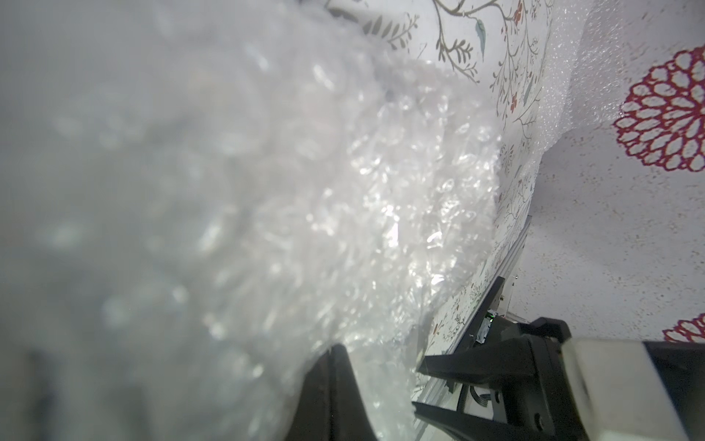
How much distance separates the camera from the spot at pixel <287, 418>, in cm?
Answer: 7.6 cm
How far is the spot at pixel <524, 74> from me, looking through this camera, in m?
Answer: 0.251 m
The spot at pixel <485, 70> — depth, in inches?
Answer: 7.3 in
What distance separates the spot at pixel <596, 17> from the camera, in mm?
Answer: 360 mm
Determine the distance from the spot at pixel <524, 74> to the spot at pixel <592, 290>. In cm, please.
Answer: 53.7 cm
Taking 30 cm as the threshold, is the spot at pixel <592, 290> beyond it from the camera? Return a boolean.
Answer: true
